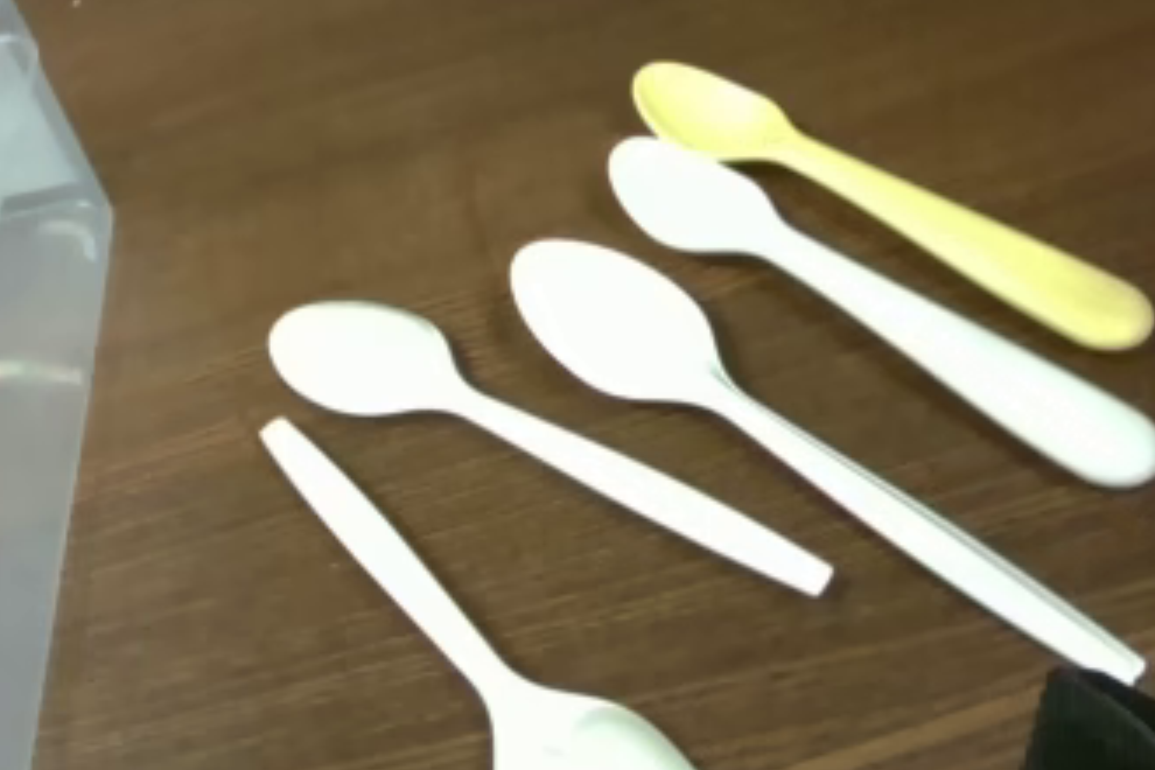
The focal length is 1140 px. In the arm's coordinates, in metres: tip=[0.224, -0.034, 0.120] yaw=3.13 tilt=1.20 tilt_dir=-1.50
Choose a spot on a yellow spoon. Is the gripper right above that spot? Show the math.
Yellow spoon: at (701, 110)
Spot straight below the gripper: below the image
Offset right in the image ≈ 0.043 m
Offset up in the image ≈ 0.246 m
Image right, in the arm's axes = (cos(yaw), sin(yaw)) = (cos(3.13), sin(3.13)) = (-1.000, 0.012)
Image up, in the arm's axes = (-sin(yaw), cos(yaw)) = (-0.012, -1.000)
Move = offset right · image right + offset up · image up = 0.043 · (-1.000, 0.012) + 0.246 · (-0.012, -1.000) = (-0.046, -0.245) m
Goal = tip + move = (0.224, -0.034) + (-0.046, -0.245) = (0.178, -0.279) m
Distance to move = √((-0.046)² + (-0.245)²) = 0.249 m
Lined up (within 0.02 m)? 0.249 ≥ 0.02, so no
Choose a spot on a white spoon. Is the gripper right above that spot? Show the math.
White spoon: at (691, 201)
Spot straight below the gripper: below the image
Offset right in the image ≈ 0.035 m
Offset up in the image ≈ 0.203 m
Image right, in the arm's axes = (cos(yaw), sin(yaw)) = (cos(3.13), sin(3.13)) = (-1.000, 0.012)
Image up, in the arm's axes = (-sin(yaw), cos(yaw)) = (-0.012, -1.000)
Move = offset right · image right + offset up · image up = 0.035 · (-1.000, 0.012) + 0.203 · (-0.012, -1.000) = (-0.037, -0.203) m
Goal = tip + move = (0.224, -0.034) + (-0.037, -0.203) = (0.187, -0.237) m
Distance to move = √((-0.037)² + (-0.203)²) = 0.206 m
Lined up (within 0.02 m)? 0.206 ≥ 0.02, so no
